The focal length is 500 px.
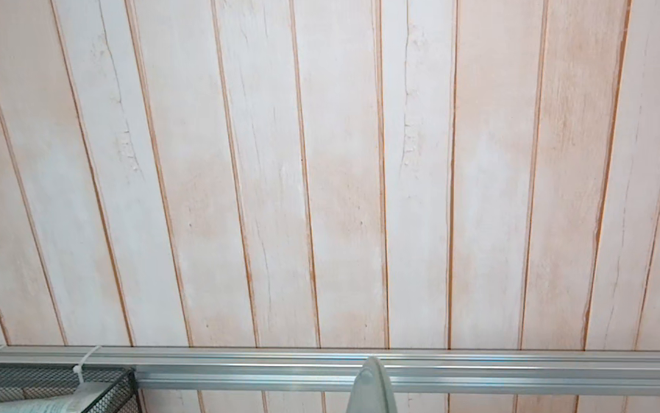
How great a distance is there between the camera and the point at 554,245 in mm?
459

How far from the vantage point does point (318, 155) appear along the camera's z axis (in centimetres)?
50.1

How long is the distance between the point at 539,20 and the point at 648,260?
232mm

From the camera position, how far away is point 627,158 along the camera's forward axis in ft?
1.398

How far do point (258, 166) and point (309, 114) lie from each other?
0.071 metres

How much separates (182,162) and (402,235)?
0.229 meters

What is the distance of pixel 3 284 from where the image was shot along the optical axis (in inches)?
24.06

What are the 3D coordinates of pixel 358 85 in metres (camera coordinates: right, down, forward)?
(0.030, -0.100, 0.477)

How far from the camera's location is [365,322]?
20.70 inches

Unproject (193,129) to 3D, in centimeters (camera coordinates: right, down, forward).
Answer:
(-12.7, -6.4, 52.5)

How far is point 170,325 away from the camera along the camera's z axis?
1.908 feet

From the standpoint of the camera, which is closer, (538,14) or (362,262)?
(538,14)

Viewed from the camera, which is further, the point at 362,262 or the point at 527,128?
the point at 362,262

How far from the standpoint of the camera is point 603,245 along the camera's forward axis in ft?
1.465

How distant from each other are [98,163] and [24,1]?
13.7 centimetres

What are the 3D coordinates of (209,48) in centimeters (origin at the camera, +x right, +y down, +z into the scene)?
(-10.5, -12.8, 50.2)

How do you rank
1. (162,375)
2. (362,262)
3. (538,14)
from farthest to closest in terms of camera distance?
(162,375)
(362,262)
(538,14)

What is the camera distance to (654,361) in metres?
0.445

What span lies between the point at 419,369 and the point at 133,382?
0.309 metres

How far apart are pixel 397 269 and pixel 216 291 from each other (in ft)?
0.661

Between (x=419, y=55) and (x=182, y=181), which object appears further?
(x=182, y=181)

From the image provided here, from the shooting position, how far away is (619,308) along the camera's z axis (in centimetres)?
45.3

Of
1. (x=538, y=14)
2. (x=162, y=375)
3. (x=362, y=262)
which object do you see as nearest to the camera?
(x=538, y=14)
